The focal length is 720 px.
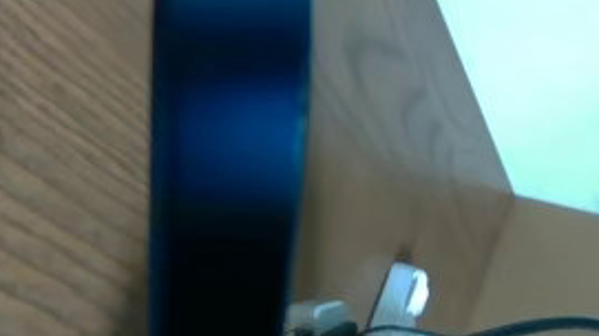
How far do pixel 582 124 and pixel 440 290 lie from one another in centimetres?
26.1

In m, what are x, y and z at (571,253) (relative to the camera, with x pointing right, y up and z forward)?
(0.386, -0.124, 1.091)

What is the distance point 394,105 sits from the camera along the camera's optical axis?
620 mm

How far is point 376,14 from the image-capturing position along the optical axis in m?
0.544

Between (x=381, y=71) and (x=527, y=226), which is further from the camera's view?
(x=527, y=226)

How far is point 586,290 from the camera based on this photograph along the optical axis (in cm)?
106.6

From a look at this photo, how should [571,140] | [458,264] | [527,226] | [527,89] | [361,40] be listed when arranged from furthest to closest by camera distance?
[527,226]
[458,264]
[571,140]
[527,89]
[361,40]

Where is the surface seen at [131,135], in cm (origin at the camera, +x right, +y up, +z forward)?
(-8.0, 1.5, 33.3)

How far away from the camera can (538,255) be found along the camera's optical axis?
111.0 centimetres

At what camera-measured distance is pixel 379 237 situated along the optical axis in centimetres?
67.1

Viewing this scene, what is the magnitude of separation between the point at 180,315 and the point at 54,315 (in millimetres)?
285

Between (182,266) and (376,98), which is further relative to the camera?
(376,98)

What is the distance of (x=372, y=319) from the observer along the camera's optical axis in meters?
0.710

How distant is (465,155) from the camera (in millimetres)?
858

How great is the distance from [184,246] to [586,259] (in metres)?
1.112

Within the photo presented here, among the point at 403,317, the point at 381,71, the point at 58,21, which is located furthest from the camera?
the point at 403,317

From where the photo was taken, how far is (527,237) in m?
1.127

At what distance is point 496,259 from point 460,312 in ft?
0.430

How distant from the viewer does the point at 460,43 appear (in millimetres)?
719

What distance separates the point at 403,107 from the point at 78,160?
1.270ft

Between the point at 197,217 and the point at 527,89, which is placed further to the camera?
the point at 527,89

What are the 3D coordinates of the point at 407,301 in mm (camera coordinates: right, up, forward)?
(101, -129, 706)

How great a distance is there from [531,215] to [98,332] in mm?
905
